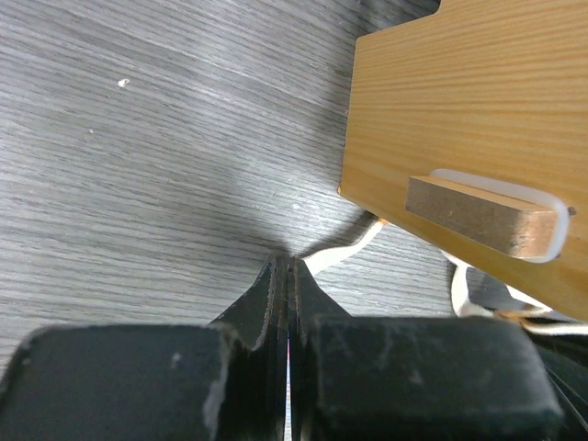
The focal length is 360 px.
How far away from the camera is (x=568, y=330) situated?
0.166 metres

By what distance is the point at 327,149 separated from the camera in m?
0.145

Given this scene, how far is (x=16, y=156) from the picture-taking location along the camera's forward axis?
0.111 metres

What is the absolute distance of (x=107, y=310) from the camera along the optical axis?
0.440 feet

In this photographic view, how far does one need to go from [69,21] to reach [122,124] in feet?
0.103

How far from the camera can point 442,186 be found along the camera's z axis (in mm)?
82

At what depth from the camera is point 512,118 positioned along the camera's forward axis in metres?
0.075

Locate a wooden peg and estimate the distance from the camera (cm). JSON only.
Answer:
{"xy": [482, 214], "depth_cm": 7.2}

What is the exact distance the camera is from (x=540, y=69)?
0.070 m

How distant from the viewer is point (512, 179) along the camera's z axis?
0.075 m

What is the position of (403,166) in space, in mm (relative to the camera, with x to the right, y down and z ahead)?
(33, -17, 110)

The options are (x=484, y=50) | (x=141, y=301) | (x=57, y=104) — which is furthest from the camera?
(x=141, y=301)

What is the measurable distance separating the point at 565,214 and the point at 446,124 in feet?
0.125

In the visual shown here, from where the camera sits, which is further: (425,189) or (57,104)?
(57,104)

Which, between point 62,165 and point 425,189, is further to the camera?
point 62,165

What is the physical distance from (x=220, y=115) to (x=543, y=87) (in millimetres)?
95

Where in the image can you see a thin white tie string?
(344, 250)

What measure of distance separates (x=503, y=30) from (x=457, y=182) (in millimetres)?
34

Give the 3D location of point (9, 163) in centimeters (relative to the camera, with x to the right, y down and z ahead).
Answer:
(-8.8, -1.8, 11.1)
